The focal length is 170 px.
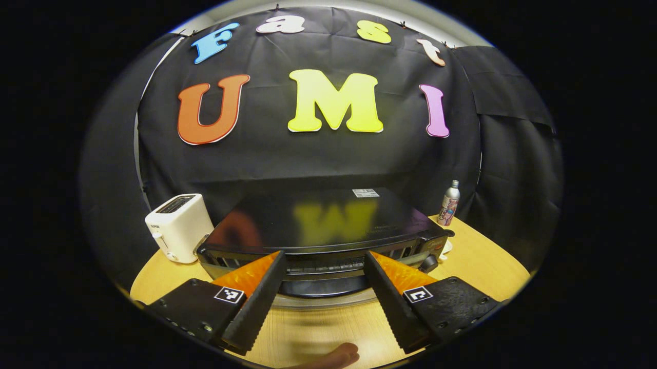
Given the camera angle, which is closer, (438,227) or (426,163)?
(438,227)

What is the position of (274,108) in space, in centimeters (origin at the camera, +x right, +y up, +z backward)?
(-17.0, 29.6, -46.8)

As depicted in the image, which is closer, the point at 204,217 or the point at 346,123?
the point at 204,217

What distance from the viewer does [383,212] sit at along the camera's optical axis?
23.7 cm

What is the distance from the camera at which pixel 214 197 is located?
0.50m

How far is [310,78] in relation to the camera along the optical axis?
18.02 inches

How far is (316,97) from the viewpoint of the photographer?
0.48 metres

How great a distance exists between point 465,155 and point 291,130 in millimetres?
858

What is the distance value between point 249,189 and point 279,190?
11.0 centimetres

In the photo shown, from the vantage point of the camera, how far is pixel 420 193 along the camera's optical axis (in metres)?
0.63

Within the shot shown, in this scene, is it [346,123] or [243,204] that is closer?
[243,204]

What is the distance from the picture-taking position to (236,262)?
0.15 meters

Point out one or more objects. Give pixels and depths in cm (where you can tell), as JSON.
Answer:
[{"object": "electric oven", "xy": [323, 230], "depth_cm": 19.3}, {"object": "worktop", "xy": [482, 261]}]

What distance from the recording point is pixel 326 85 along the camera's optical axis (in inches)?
18.60

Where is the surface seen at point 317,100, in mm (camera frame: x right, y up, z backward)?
(-28, 334, -481)

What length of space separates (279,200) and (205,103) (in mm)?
531

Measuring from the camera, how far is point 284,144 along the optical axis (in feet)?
1.65

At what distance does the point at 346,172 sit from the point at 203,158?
1.703 ft
